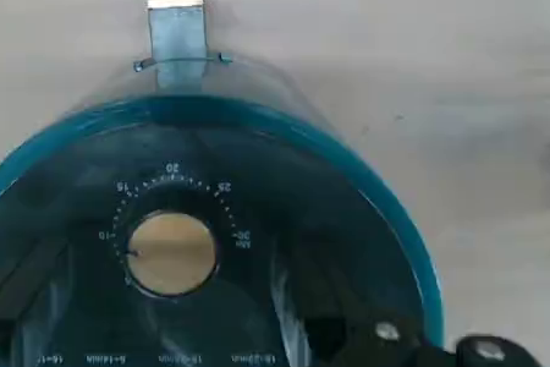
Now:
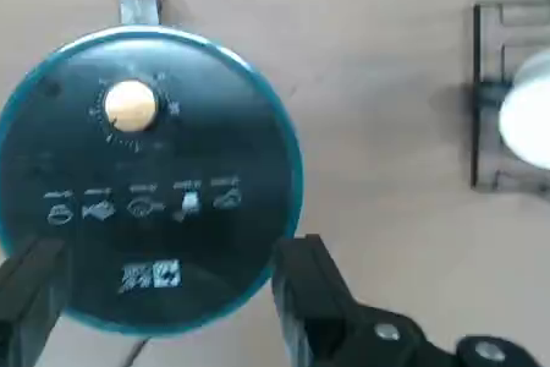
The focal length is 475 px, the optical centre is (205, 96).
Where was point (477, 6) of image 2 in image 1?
out of view
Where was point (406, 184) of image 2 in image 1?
[496, 254]
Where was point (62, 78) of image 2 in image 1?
[56, 178]
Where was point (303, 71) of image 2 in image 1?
[379, 105]
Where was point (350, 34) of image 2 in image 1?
[445, 61]
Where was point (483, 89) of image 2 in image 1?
out of view
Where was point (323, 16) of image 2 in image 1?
[412, 35]
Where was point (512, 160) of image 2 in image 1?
out of view
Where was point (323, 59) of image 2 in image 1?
[407, 91]
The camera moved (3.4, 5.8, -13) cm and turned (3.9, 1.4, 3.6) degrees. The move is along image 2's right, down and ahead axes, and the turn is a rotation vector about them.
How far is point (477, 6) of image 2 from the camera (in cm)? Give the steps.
Same point in image 1: out of view, so can't triangulate
Depth by eye ≈ 55.8 cm
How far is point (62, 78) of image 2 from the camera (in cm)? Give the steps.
Same point in image 1: (56, 178)
Lens distortion: small
Without the rotation = (56, 178) rotated by (-3.9, -1.4, -3.6) degrees = (47, 222)
Shift in y = 222 - 78 = 144 px
Pixels from centre = 222 - 96 = 126 px
Depth = (focal length * move down - pixels from centre * move ahead) / shift = (475 * 5.8 - 126 * (-13)) / 144 = (2755 - (-1638)) / 144 = 4393 / 144 = 30.5 cm
